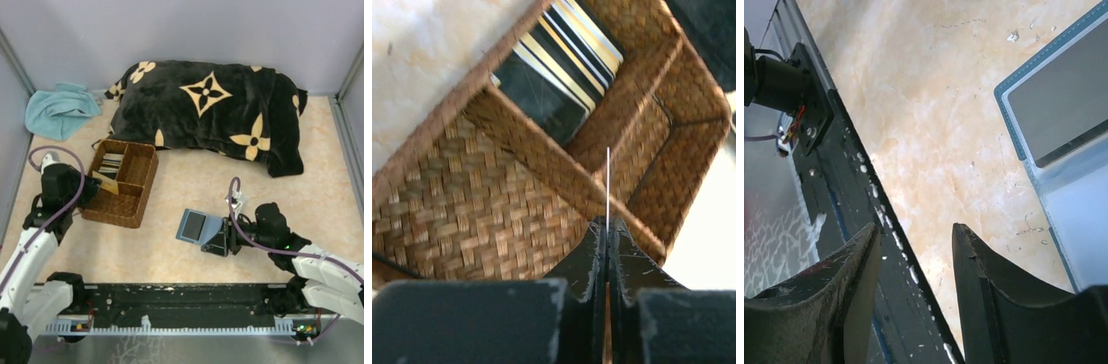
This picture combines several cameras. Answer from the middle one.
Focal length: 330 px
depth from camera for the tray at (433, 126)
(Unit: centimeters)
17.5

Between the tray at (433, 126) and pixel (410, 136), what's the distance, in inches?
2.7

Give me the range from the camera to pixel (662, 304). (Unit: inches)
1.2

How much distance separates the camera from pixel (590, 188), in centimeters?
22.4

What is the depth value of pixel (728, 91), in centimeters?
29.7

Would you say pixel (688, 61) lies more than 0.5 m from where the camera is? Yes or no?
No.

